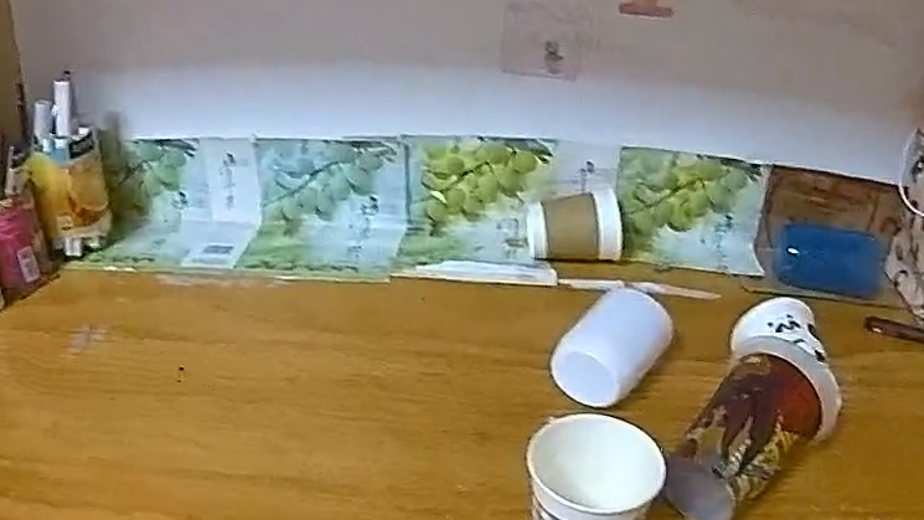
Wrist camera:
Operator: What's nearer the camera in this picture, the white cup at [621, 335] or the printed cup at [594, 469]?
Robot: It's the printed cup.
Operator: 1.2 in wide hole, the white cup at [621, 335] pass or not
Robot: no
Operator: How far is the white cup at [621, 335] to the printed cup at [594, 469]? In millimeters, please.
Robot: approx 159 mm
